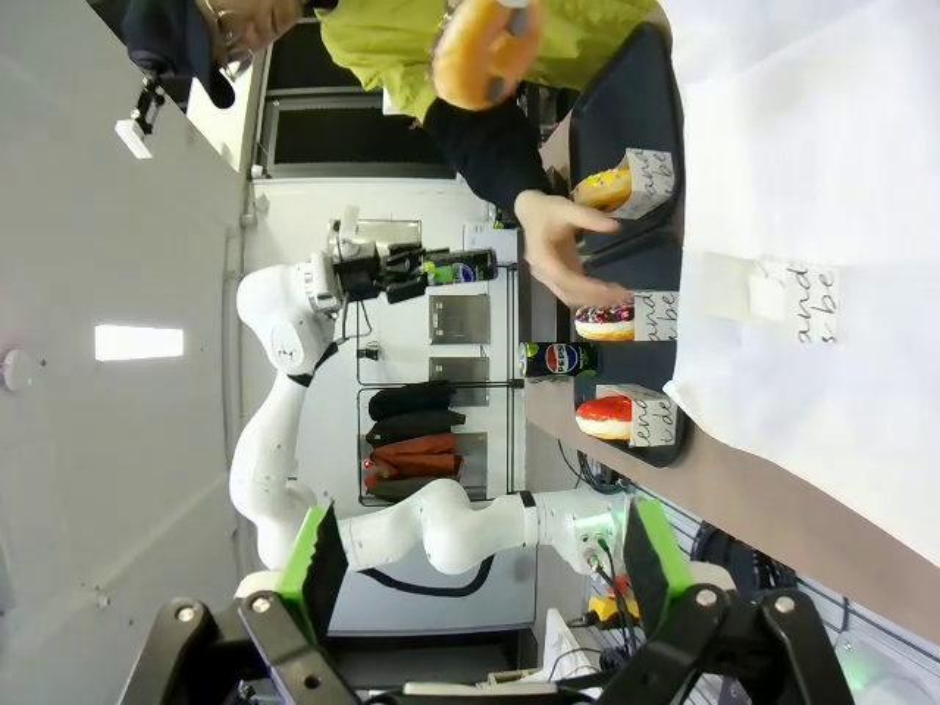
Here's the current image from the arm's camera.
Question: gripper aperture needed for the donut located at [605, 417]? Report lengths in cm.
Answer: 4.5

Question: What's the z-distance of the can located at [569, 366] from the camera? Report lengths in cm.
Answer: 74.9

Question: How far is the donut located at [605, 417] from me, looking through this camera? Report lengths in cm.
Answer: 56.1

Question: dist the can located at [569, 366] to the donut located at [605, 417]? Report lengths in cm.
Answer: 19.6

